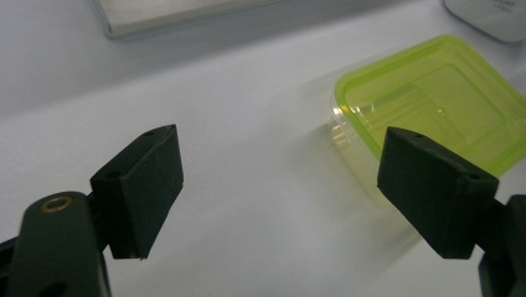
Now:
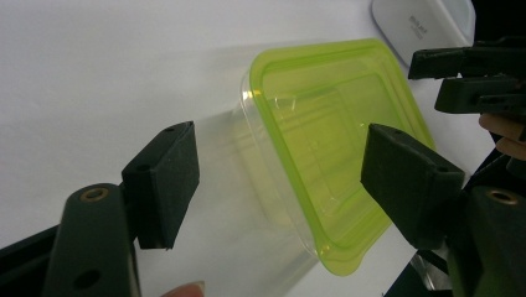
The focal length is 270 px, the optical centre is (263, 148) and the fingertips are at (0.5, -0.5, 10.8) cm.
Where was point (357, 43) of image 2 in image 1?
[426, 44]
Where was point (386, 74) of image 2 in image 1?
[463, 62]
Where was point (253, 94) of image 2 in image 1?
[340, 107]
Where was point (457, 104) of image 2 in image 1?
out of view
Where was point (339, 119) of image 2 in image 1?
[425, 111]
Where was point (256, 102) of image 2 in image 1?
[344, 112]
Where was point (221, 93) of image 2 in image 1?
[317, 111]
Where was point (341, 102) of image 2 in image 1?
[424, 96]
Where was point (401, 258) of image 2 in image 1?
out of view
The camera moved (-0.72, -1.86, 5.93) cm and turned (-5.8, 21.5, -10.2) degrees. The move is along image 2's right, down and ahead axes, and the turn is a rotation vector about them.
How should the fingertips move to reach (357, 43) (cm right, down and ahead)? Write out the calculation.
In image 1: (426, 44)
Lens distortion: small
Without the rotation = (426, 44) rotated by (5.8, -21.5, 10.2) degrees = (328, 48)
Shift in x = 328 - 357 = -29 px
Pixels from centre = 328 - 263 = 65 px
Depth = (focal length × move right - pixels from centre × move ahead) / shift = (270 × (-0.72) - 65 × 5.93) / (-29) = (-194.4 - 385.45) / (-29) = -579.85 / (-29) = 20.0 cm
Right of the camera = (x - centre x) × depth / focal length = (357 - 263) × 20.0 / 270 = 7.0 cm
Down from the camera = (y - centre y) × depth / focal length = (43 - 148) × 20.0 / 270 = -7.8 cm
Offset = (right, down, depth) - fingertips = (7.0, -7.8, 20.0) - (0.5, -0.5, 10.8) = (6.5, -7.3, 9.2) cm
If I closed now, would that point be between the fingertips? no
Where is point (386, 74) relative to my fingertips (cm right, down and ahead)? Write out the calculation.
In image 1: (463, 62)
Lens distortion: small
Without the rotation = (463, 62) rotated by (5.8, -21.5, 10.2) degrees = (351, 73)
Shift in x = 351 - 386 = -35 px
Pixels from centre = 351 - 263 = 88 px
Depth = (focal length × move right - pixels from centre × move ahead) / shift = (270 × (-0.72) - 88 × 5.93) / (-35) = (-194.4 - 521.84) / (-35) = -716.24 / (-35) = 20.5 cm
Right of the camera = (x - centre x) × depth / focal length = (386 - 263) × 20.5 / 270 = 9.3 cm
Down from the camera = (y - centre y) × depth / focal length = (74 - 148) × 20.5 / 270 = -5.6 cm
Offset = (right, down, depth) - fingertips = (9.3, -5.6, 20.5) - (0.5, -0.5, 10.8) = (8.8, -5.1, 9.7) cm
If I closed now, would that point be between the fingertips? no
